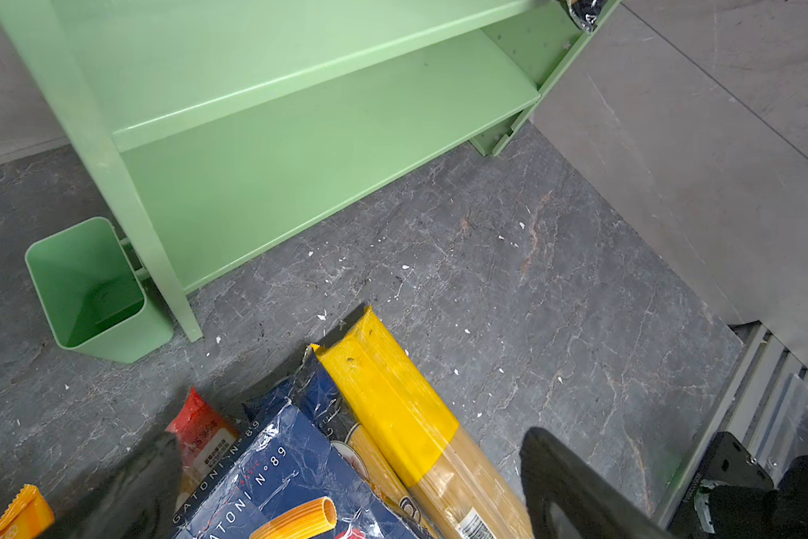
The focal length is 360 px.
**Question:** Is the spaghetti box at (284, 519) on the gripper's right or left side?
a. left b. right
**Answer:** a

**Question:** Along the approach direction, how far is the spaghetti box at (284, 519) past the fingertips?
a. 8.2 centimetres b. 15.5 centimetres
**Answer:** a

